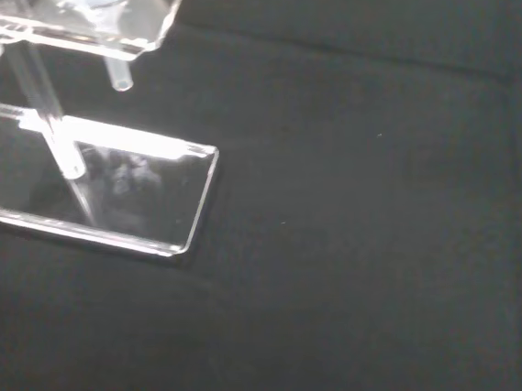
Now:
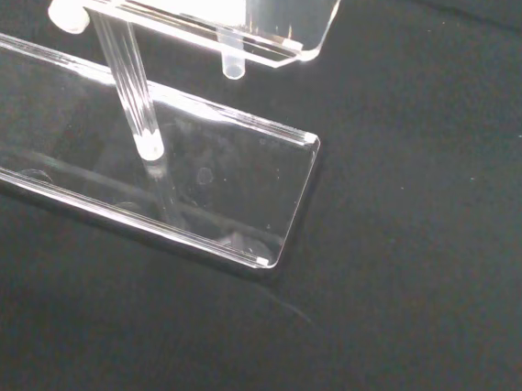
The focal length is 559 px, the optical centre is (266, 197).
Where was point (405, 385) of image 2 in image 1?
[297, 332]
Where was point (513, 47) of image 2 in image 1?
[369, 69]
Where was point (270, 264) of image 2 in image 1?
[180, 249]
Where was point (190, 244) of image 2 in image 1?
[111, 243]
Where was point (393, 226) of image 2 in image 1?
[281, 212]
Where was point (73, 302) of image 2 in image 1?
[12, 299]
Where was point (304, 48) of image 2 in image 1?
[148, 42]
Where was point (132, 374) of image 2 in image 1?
[66, 350]
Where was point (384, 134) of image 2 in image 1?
[270, 143]
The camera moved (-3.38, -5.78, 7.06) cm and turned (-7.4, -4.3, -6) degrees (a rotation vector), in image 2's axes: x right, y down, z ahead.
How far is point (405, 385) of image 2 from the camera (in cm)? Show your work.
Match in image 1: (297, 332)
Lens distortion: small
With the camera's turn undone = (297, 332) rotated by (7.4, 4.3, 6) degrees = (328, 263)
Shift in y = 263 − 385 = -122 px
Pixels from centre = 263 − 197 = 66 px
Depth = (focal length × move down − pixels from centre × move ahead) / shift = (559 × (-5.78) − 66 × 7.06) / (-122) = (-3231.02 − 465.96) / (-122) = -3696.98 / (-122) = 30.3 cm
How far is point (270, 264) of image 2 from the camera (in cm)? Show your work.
Match in image 1: (180, 249)
Lens distortion: small
With the camera's turn undone = (180, 249) rotated by (7.4, 4.3, 6) degrees = (222, 170)
Shift in y = 170 − 264 = -94 px
Pixels from centre = 170 − 197 = -27 px
Depth = (focal length × move down − pixels from centre × move ahead) / shift = (559 × (-5.78) − (-27) × 7.06) / (-94) = (-3231.02 − (-190.62)) / (-94) = -3040.4 / (-94) = 32.3 cm
